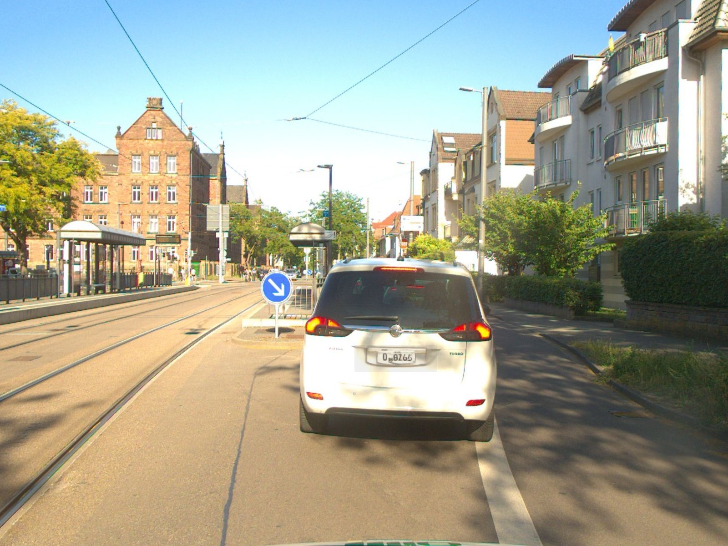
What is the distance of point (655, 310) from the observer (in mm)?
17856

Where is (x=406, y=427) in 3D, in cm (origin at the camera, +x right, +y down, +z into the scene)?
(41, 142, 708)

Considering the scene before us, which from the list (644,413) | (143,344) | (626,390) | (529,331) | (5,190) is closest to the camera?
(644,413)

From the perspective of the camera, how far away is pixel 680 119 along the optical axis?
24948mm

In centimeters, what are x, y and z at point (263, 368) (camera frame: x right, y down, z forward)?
(-154, 141, 1133)

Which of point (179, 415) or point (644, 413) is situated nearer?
point (179, 415)

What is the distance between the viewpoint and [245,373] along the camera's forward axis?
11002mm

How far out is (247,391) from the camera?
9.31m

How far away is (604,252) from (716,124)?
8513mm

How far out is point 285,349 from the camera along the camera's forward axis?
14.7 m

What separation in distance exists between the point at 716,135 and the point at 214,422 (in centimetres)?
2178

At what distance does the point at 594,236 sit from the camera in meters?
27.8

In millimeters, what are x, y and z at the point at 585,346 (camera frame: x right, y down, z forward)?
(4427, 1400, 14673)

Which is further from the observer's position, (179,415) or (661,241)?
(661,241)

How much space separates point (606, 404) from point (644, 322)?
10.2 meters

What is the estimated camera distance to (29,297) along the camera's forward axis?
90.3ft

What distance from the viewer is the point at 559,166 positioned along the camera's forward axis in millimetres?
37160

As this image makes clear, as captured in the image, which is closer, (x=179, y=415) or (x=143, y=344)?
(x=179, y=415)

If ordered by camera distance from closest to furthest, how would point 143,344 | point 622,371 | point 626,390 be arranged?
point 626,390 → point 622,371 → point 143,344

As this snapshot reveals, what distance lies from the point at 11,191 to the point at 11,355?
4133cm

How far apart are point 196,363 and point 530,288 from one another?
18016mm

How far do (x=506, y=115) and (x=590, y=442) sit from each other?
45.1m

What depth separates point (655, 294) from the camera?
17.8 metres
